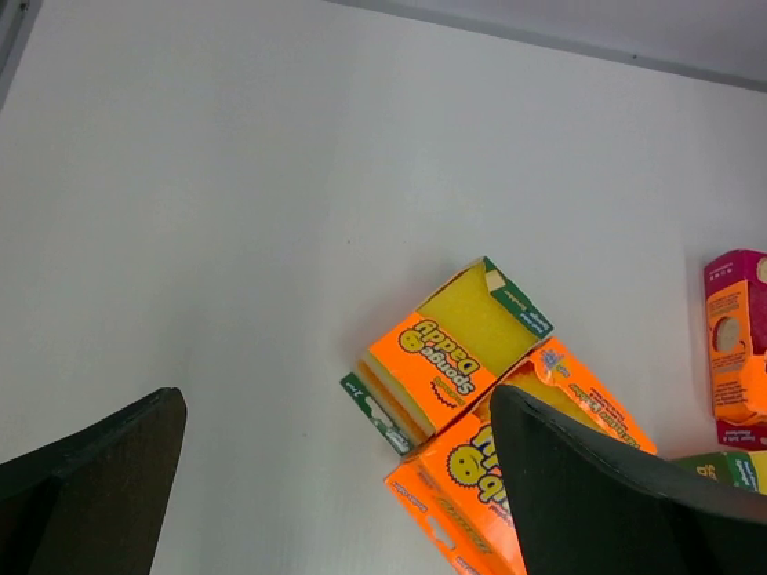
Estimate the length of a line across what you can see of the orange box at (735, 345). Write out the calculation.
Real size ≈ 13.8 cm
Edges: (735, 251), (735, 424)
Size in the image = 424 - 251 = 173 px
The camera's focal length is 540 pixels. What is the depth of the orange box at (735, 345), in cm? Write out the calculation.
Depth = focal length · real size / size in the image = 540 · 13.8 / 173 = 43.1 cm
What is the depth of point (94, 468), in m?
0.10
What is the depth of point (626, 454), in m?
0.09
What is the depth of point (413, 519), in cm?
36.5
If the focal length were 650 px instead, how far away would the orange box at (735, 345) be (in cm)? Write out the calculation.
Depth = focal length · real size / size in the image = 650 · 13.8 / 173 = 51.8 cm
